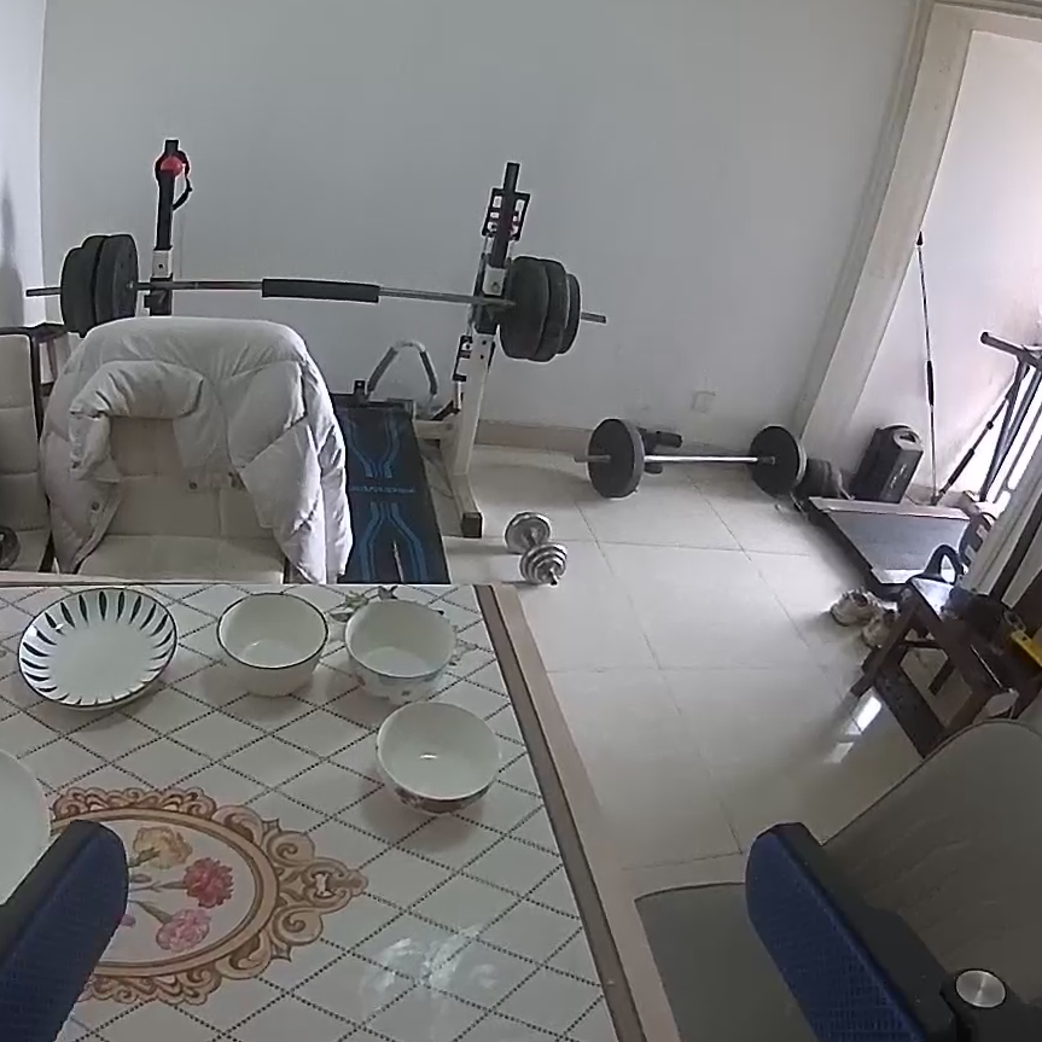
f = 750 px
### If the robot grabbed at the view's centre and missed the white jacket located at (244, 401), on which side of the white jacket located at (244, 401) did that attempt land, right or left?
(1) left
(2) right
2

### Gust hitting the white jacket located at (244, 401) on its outward-facing side: would it move left or right in the photo?
(1) left
(2) right
2

